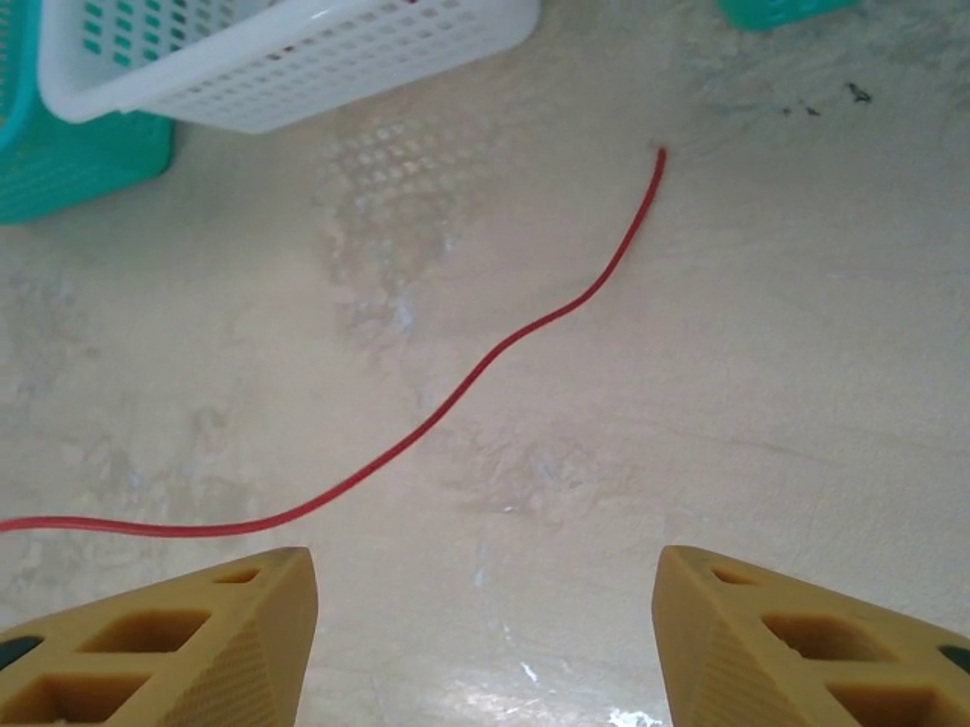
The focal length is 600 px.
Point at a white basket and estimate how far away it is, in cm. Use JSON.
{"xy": [162, 64], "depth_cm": 24.9}
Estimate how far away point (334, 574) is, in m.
0.31
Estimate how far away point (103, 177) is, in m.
0.39
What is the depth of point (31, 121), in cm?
30.1
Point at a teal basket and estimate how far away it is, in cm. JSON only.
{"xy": [58, 165], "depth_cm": 35.6}
